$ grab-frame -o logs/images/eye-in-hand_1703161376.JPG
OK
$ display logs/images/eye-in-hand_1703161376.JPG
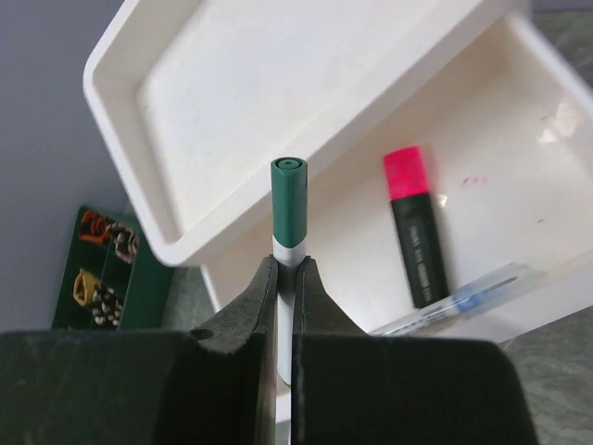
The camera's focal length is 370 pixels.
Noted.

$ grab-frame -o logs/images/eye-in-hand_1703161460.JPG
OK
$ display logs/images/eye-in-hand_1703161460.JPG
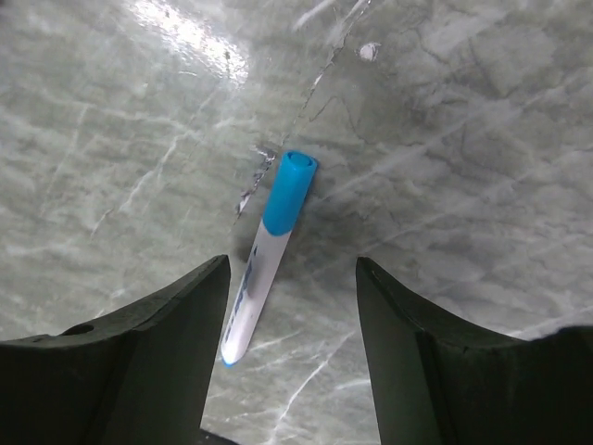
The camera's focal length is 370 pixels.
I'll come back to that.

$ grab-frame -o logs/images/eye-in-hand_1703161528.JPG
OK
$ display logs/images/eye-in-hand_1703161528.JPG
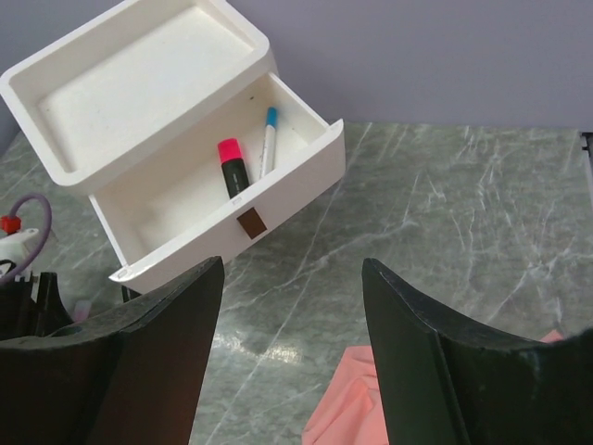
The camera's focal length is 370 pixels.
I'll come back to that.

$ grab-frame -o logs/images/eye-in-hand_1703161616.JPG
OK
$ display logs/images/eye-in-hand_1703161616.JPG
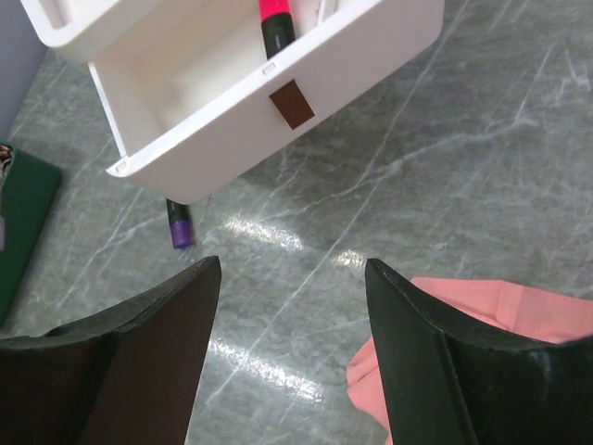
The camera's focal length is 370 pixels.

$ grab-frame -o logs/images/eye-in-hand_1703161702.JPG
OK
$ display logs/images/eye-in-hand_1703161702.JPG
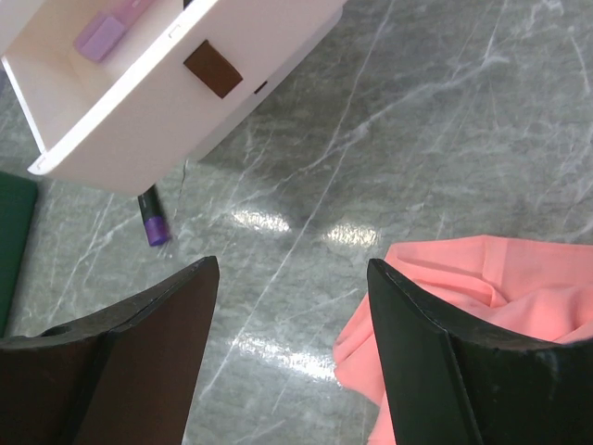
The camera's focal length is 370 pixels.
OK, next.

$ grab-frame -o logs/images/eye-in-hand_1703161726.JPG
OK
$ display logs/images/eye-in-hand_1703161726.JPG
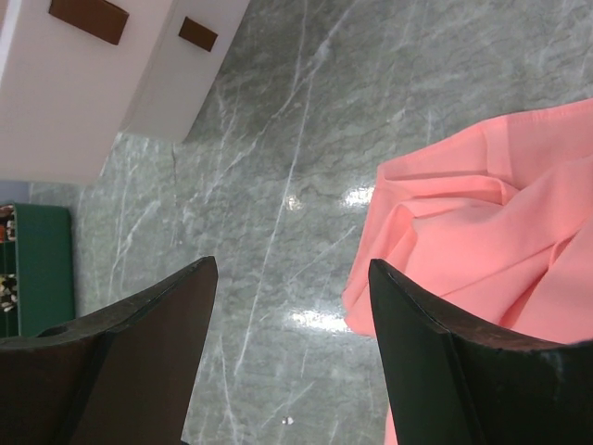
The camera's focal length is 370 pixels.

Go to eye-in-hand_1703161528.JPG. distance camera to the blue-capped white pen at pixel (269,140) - 45 cm
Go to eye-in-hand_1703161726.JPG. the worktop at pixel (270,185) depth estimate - 38 cm
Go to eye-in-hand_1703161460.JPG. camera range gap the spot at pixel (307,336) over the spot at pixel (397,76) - 7 cm
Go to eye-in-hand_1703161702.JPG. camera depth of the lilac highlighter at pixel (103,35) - 31 cm
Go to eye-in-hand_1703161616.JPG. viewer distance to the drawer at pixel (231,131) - 26 cm
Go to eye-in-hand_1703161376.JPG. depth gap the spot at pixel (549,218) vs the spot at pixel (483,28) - 4 cm
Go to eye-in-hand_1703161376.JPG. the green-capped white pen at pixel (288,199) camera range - 11 cm
